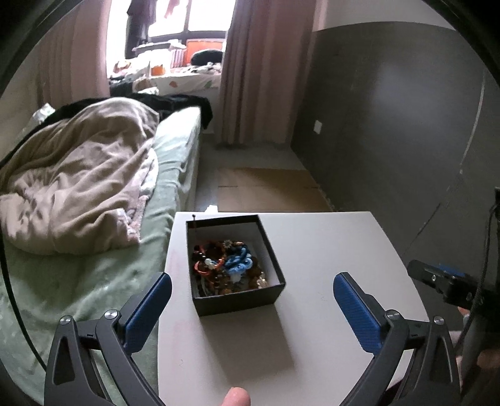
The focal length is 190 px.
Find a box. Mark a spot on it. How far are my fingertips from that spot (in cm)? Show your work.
Where the fingertips would meet: pixel (251, 267), depth ≈ 13.1 cm
Box: pixel (245, 229), depth ≈ 28.7 cm
Ahead = object depth - fingertip depth = 28.7 - 13.1 = 15.6 cm
Right of the fingertips ≈ -0.9 cm
Down from the fingertips ≈ -1.7 cm
Straight-line distance = √(ahead² + right² + down²) = √(15.6² + (-0.9)² + (-1.7)²) = 15.7 cm
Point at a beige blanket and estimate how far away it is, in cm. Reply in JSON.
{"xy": [108, 138], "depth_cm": 38.9}
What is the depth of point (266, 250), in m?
0.247
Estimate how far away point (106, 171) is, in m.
0.327
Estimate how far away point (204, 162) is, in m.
1.369
